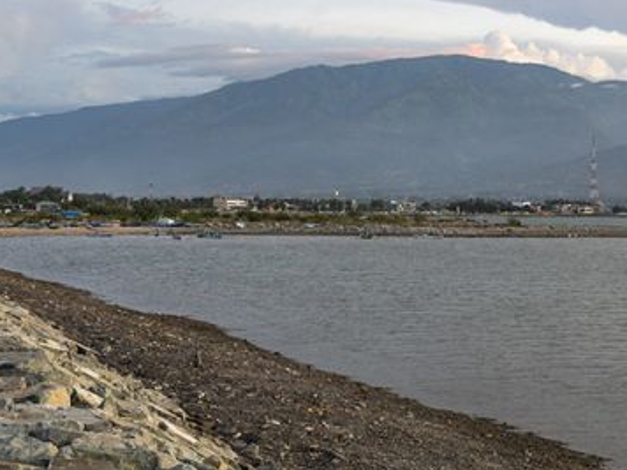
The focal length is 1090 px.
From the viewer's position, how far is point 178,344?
2798cm

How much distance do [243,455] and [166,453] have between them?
426cm

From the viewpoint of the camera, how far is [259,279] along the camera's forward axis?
208ft

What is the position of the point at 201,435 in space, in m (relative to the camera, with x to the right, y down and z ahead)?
(-1.52, 2.78, 15.65)

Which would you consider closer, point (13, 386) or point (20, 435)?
point (20, 435)

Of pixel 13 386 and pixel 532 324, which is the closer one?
pixel 13 386

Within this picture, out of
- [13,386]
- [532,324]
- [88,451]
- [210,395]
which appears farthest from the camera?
[532,324]

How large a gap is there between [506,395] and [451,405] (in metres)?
1.77

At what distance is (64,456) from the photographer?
9696mm

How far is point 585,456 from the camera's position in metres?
16.7

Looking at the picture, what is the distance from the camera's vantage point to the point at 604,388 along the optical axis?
918 inches

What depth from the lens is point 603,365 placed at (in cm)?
2684

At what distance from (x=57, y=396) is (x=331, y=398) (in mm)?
7747

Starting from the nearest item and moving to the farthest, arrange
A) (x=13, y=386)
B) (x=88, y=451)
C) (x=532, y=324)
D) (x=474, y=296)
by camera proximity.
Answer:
1. (x=88, y=451)
2. (x=13, y=386)
3. (x=532, y=324)
4. (x=474, y=296)

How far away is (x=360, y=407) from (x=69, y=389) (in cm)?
704

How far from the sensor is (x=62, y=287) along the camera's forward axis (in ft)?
166

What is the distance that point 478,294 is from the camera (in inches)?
2006

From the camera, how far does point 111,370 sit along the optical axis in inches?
829

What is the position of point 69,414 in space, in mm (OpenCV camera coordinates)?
(-2542, 1885, 12038)

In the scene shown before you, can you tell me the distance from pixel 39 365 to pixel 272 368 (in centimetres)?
1033

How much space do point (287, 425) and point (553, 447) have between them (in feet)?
13.8

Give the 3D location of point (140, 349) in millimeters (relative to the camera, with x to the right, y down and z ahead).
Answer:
(-3962, 2632, 26130)
